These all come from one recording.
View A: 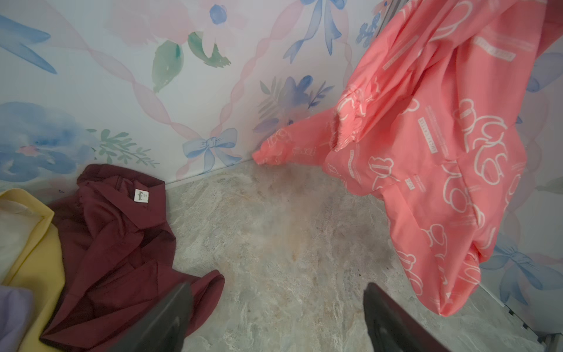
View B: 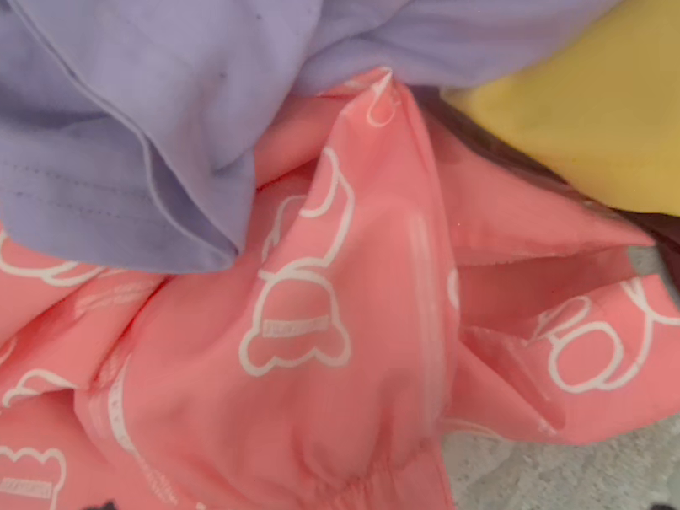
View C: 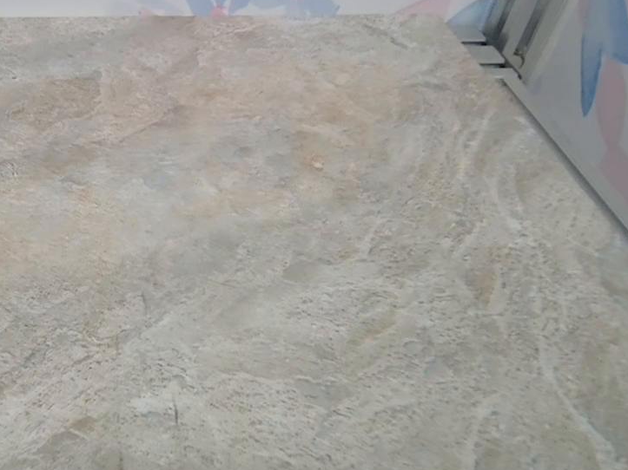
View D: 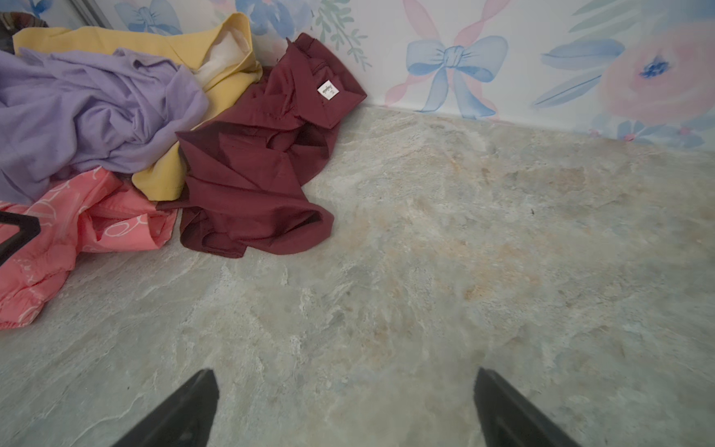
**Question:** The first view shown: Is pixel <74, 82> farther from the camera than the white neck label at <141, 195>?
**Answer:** nope

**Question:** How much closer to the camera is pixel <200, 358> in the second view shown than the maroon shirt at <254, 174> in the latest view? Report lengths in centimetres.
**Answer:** 20.9

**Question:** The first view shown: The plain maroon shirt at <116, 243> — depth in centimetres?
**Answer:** 32.2

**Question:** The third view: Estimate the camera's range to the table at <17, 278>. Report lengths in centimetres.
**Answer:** 21.6

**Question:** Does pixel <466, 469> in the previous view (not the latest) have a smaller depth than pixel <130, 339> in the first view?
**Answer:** nope

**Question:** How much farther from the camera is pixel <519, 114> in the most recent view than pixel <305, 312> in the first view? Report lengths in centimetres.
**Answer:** 9.3

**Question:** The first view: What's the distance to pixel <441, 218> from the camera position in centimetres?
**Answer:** 26.3

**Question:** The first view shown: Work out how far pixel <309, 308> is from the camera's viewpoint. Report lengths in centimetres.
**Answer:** 38.0

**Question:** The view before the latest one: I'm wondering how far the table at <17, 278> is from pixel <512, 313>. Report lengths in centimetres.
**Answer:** 20.2

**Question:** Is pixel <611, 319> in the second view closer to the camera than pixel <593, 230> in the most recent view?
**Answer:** yep

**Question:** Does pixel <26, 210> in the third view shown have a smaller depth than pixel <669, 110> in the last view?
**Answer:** yep

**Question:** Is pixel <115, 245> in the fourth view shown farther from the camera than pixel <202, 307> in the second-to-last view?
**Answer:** yep

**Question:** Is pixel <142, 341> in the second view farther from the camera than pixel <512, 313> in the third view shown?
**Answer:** nope

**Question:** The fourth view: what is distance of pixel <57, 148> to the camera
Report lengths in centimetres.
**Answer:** 33.5

